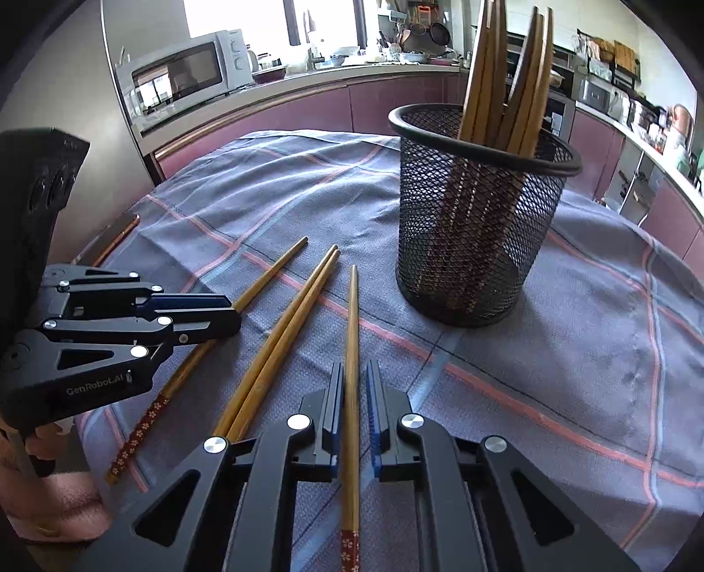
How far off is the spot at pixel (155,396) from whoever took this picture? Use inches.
About 5.0 inches.
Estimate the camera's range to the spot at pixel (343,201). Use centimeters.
About 22.1 centimeters.
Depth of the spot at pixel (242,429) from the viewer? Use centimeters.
About 11.3 centimeters.
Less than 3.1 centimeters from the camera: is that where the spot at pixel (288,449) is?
No.
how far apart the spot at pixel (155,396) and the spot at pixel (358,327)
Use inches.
About 5.3 inches.
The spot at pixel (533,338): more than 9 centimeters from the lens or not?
Yes.
